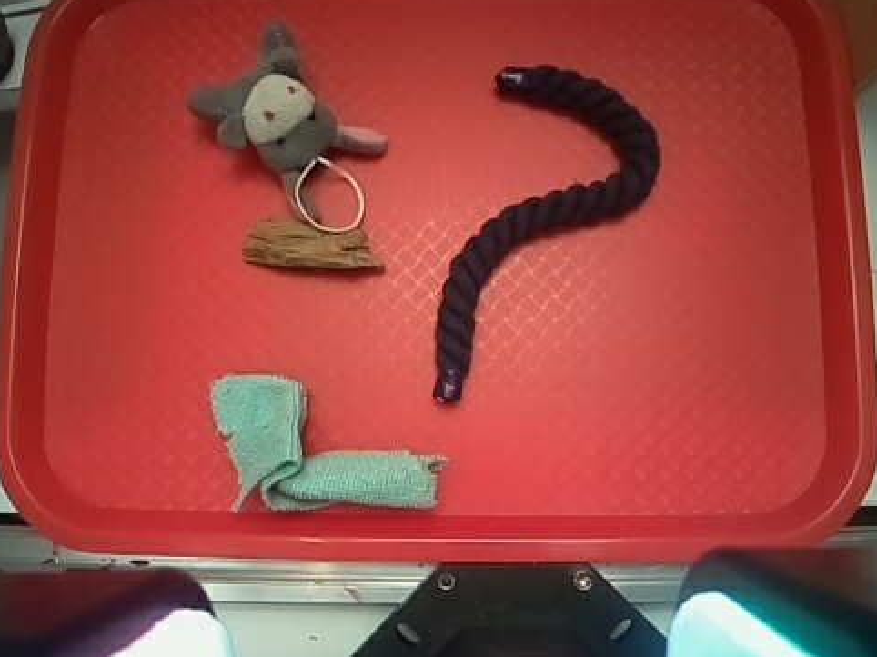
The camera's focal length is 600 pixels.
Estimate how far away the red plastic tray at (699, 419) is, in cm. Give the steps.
Physical size: about 42.3 cm
Edge pixels: (5, 256), (864, 253)
Apparent size = sqrt((864 - 5)^2 + (256 - 253)^2) = 859 px
Distance from the camera = focal length * physical size / apparent size = 600 * 42.3 / 859 = 29.5 cm
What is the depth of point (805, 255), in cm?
29.1
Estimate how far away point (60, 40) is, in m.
0.303
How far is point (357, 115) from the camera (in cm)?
30.0
